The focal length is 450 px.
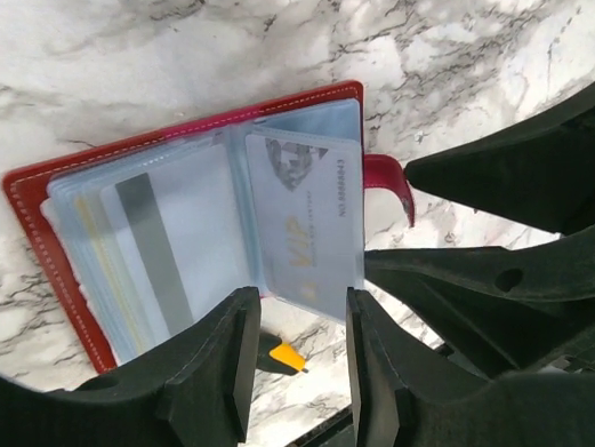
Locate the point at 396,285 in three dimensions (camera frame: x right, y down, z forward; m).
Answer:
(0.042, 0.026, 0.186)

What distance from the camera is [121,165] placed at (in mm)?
170

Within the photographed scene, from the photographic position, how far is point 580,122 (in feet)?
0.511

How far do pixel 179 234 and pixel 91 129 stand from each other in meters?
0.052

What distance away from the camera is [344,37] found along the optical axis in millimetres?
213

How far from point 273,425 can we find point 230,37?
252mm

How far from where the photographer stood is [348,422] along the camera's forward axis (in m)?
0.375

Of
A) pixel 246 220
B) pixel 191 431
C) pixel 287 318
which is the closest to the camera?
pixel 191 431

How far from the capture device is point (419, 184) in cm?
22.3

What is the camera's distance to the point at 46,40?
0.151 m

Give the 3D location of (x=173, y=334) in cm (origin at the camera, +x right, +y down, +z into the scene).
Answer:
(-5.7, 5.1, 20.7)

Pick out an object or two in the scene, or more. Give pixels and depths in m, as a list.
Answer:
- pale blue credit card [310, 220]: 0.190 m

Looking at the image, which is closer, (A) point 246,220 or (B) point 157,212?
(B) point 157,212

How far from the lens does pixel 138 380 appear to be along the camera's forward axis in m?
0.074

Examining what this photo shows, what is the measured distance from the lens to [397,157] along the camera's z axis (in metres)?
0.268

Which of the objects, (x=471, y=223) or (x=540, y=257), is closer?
(x=540, y=257)

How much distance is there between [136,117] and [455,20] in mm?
181

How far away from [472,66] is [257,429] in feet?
0.898
